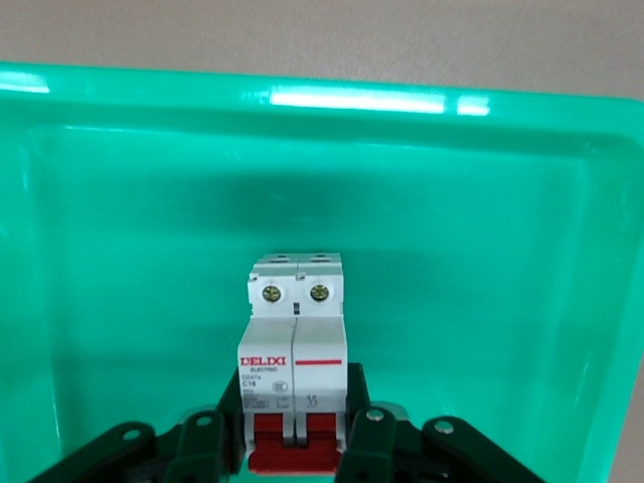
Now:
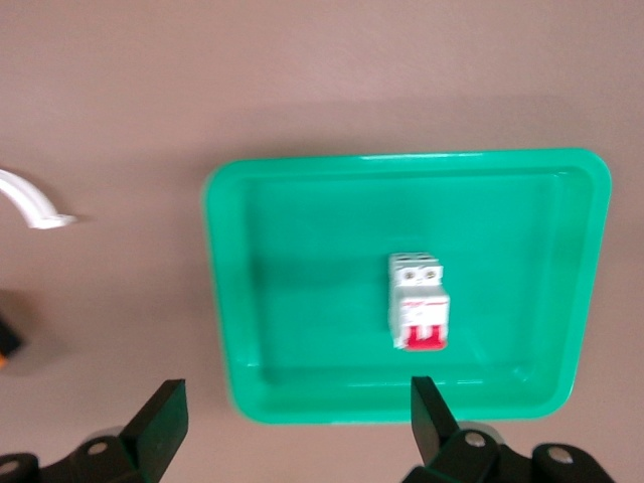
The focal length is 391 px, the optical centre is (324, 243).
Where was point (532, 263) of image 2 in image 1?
[525, 311]
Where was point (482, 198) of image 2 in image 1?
[445, 188]
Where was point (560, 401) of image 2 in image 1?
out of view
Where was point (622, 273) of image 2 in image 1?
out of view
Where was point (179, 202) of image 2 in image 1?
out of view
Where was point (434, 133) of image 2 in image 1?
[365, 59]
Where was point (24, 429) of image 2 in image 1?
out of view
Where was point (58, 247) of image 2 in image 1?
out of view
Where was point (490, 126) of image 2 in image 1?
[466, 56]
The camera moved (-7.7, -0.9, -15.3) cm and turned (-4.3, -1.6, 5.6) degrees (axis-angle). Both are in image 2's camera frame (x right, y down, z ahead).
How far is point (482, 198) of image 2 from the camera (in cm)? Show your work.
In image 1: (445, 188)
Lens distortion: small
Corrected for the turn = (445, 188) rotated by (4.3, 1.6, -5.6) degrees = (451, 145)
Parallax in y = 145 - 198 = -53 px
Pixels from centre = 145 - 243 = -98 px
Depth = (focal length * move down - pixels from centre * move ahead) / parallax = (391 * (-0.9) - (-98) * (-15.3)) / (-53) = (-351.9 - 1499.4) / (-53) = -1851.3 / (-53) = 34.9 cm
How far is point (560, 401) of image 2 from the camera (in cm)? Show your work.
In image 1: out of view, so can't triangulate
Depth by eye ≈ 37.4 cm
